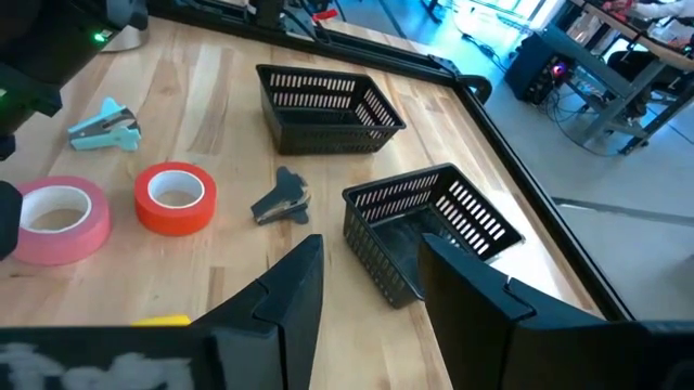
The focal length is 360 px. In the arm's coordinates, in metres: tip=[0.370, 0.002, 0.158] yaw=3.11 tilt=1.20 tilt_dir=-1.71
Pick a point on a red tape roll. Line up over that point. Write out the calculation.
Red tape roll: pixel (165, 178)
Where the gripper would land: below the image
Error right in the image ≈ -0.128 m
Error up in the image ≈ 0.158 m
Image right, in the arm's axes = (cos(yaw), sin(yaw)) = (cos(3.11), sin(3.11)) = (-1.000, 0.032)
Image up, in the arm's axes = (-sin(yaw), cos(yaw)) = (-0.032, -1.000)
Move = error right * image right + error up * image up = -0.128 * (-1.000, 0.032) + 0.158 * (-0.032, -1.000) = (0.123, -0.162) m
Goal = tip + move = (0.370, 0.002) + (0.123, -0.162) = (0.493, -0.160) m
Distance to move = sqrt(0.123^2 + (-0.162)^2) = 0.203 m
Lined up before moving (within 0.02 m)? 0.203 >= 0.02, so no
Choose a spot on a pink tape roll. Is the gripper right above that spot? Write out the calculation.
Pink tape roll: pixel (59, 193)
Where the gripper would land: below the image
Error right in the image ≈ -0.188 m
Error up in the image ≈ 0.119 m
Image right, in the arm's axes = (cos(yaw), sin(yaw)) = (cos(3.11), sin(3.11)) = (-1.000, 0.032)
Image up, in the arm's axes = (-sin(yaw), cos(yaw)) = (-0.032, -1.000)
Move = error right * image right + error up * image up = -0.188 * (-1.000, 0.032) + 0.119 * (-0.032, -1.000) = (0.184, -0.125) m
Goal = tip + move = (0.370, 0.002) + (0.184, -0.125) = (0.554, -0.123) m
Distance to move = sqrt(0.184^2 + (-0.125)^2) = 0.222 m
Lined up (within 0.02 m)? 0.222 >= 0.02, so no
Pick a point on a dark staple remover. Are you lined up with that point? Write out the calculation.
Dark staple remover: pixel (283, 205)
Where the gripper would land: below the image
Error right in the image ≈ -0.027 m
Error up in the image ≈ 0.153 m
Image right, in the arm's axes = (cos(yaw), sin(yaw)) = (cos(3.11), sin(3.11)) = (-1.000, 0.032)
Image up, in the arm's axes = (-sin(yaw), cos(yaw)) = (-0.032, -1.000)
Move = error right * image right + error up * image up = -0.027 * (-1.000, 0.032) + 0.153 * (-0.032, -1.000) = (0.022, -0.154) m
Goal = tip + move = (0.370, 0.002) + (0.022, -0.154) = (0.392, -0.152) m
Distance to move = sqrt(0.022^2 + (-0.154)^2) = 0.156 m
Lined up (within 0.02 m)? 0.156 >= 0.02, so no
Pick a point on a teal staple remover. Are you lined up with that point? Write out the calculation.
Teal staple remover: pixel (106, 130)
Where the gripper would land: below the image
Error right in the image ≈ -0.192 m
Error up in the image ≈ 0.199 m
Image right, in the arm's axes = (cos(yaw), sin(yaw)) = (cos(3.11), sin(3.11)) = (-1.000, 0.032)
Image up, in the arm's axes = (-sin(yaw), cos(yaw)) = (-0.032, -1.000)
Move = error right * image right + error up * image up = -0.192 * (-1.000, 0.032) + 0.199 * (-0.032, -1.000) = (0.186, -0.205) m
Goal = tip + move = (0.370, 0.002) + (0.186, -0.205) = (0.556, -0.203) m
Distance to move = sqrt(0.186^2 + (-0.205)^2) = 0.277 m
Lined up (within 0.02 m)? 0.277 >= 0.02, so no
